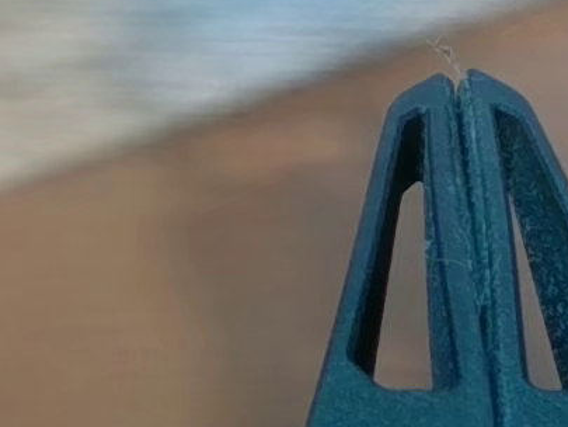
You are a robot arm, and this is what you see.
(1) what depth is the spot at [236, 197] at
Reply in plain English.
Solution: The camera sees the spot at [236, 197] at a depth of 44.1 cm.
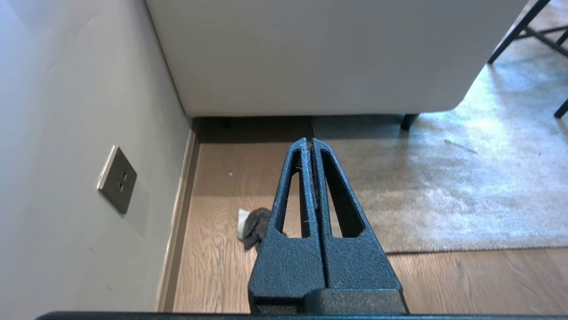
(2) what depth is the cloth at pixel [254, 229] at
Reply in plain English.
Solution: The camera sees the cloth at pixel [254, 229] at a depth of 76.3 cm.
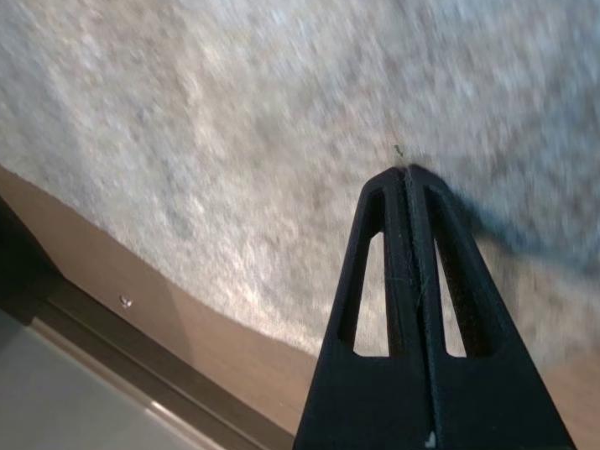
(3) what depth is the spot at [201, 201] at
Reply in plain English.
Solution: The camera sees the spot at [201, 201] at a depth of 22.3 cm.
